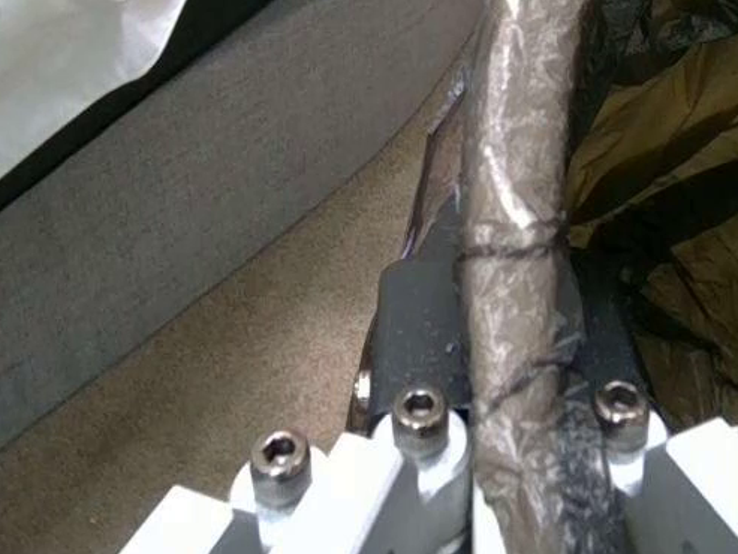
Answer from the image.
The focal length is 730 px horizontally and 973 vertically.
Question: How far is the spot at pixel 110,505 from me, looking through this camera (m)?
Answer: about 0.58 m

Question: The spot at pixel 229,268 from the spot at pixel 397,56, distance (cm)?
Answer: about 25 cm

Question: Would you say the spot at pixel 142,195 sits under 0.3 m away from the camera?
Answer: no

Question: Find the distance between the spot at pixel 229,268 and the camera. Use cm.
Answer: about 70 cm

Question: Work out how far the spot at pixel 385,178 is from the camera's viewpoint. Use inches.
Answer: about 31 in

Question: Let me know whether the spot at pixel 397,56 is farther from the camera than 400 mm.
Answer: yes

